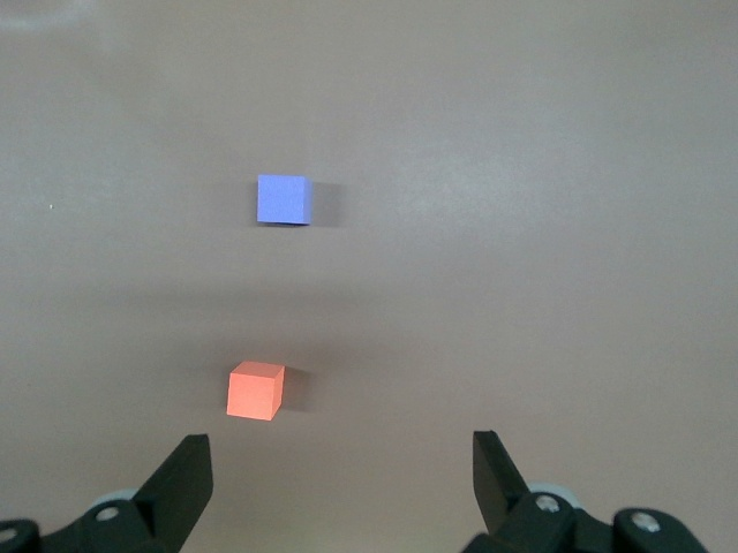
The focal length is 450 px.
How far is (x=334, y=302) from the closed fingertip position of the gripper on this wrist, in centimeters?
48.6

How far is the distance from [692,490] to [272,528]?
2.100 ft

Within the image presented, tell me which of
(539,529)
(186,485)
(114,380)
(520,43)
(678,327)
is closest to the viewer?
(539,529)

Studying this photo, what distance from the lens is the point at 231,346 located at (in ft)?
2.17

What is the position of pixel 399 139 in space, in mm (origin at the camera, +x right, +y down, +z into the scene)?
(38, -191, 614)

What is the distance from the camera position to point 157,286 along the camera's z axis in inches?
25.82

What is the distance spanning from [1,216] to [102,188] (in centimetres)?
16.0

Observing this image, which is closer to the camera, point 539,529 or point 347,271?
point 539,529

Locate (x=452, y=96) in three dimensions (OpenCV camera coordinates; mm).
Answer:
(109, -247, 603)

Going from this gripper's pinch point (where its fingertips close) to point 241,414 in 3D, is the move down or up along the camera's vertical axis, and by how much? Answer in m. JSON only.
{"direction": "down", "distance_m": 0.126}

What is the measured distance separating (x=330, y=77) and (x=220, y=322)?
0.38 meters

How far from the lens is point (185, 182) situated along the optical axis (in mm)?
635

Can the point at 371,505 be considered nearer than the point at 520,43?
No

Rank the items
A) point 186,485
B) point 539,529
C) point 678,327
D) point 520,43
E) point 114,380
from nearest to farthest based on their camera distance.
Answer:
1. point 539,529
2. point 186,485
3. point 520,43
4. point 678,327
5. point 114,380

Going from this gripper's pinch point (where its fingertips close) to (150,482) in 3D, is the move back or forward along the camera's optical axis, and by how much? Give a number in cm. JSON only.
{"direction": "back", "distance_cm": 4.4}

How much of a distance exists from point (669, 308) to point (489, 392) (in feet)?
0.92

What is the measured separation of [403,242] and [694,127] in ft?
1.38

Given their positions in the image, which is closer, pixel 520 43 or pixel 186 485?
pixel 186 485

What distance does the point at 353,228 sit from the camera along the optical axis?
632 millimetres

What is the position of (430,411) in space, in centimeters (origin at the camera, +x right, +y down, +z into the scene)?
(8.7, 19.8, 66.2)

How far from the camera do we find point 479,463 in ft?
0.50

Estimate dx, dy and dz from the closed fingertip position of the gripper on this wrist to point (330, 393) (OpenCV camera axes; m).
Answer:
(-0.051, 0.112, 0.502)

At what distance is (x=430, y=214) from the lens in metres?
0.62

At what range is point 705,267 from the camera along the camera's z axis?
2.027ft

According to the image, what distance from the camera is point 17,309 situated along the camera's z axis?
67.0 cm

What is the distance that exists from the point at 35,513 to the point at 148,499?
830 mm

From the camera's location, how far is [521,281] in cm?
63.1
